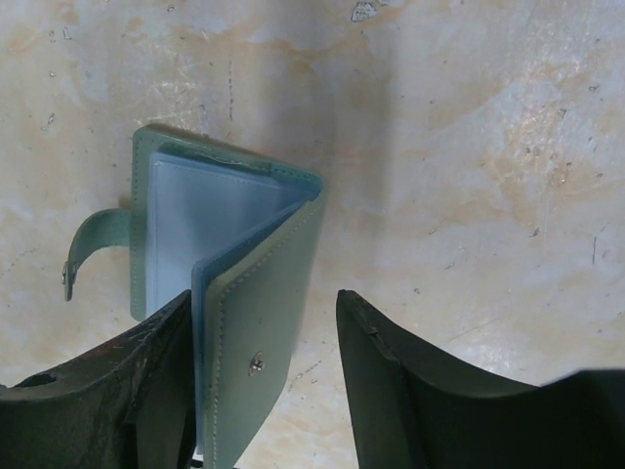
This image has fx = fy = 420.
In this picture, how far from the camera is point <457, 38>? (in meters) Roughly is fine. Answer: 0.14 m
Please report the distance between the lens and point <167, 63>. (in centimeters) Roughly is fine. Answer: 16 cm
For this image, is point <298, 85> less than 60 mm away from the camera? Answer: nope
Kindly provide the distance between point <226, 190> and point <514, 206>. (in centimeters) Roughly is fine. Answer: 11 cm
